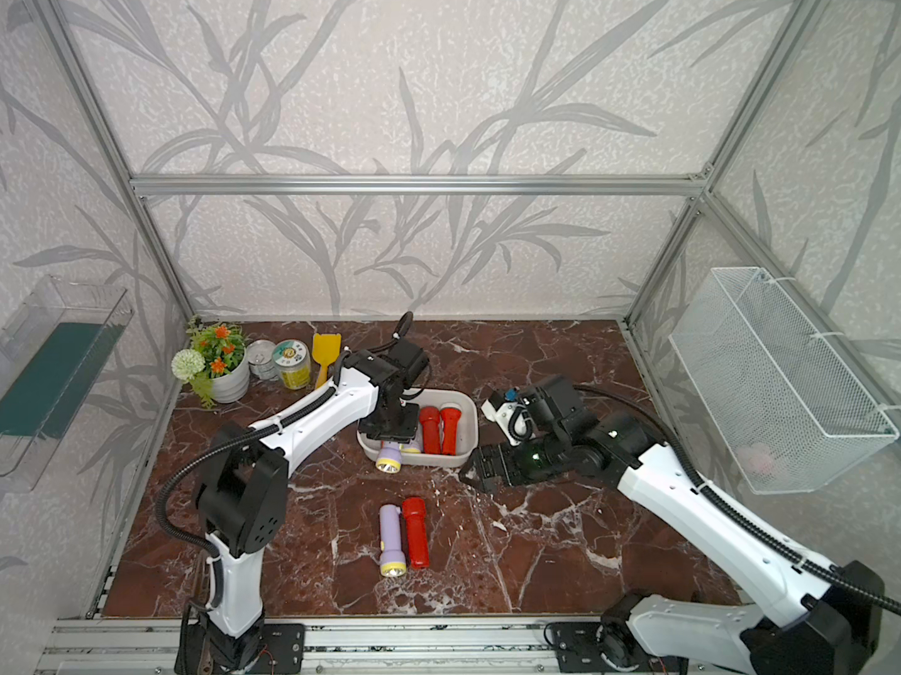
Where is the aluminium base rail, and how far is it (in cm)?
(131, 650), 76.5 cm
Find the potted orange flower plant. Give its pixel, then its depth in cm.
(215, 364), 96.9 cm
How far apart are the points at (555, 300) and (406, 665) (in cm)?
92.2
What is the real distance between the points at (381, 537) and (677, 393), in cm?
79.1
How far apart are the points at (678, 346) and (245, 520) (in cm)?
85.0
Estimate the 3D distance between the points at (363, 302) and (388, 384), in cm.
62.2
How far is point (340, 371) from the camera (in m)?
0.632
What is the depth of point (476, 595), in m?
0.808
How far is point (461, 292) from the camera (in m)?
1.218
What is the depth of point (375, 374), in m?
0.639
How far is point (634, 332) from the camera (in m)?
1.276
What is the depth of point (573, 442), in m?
0.564
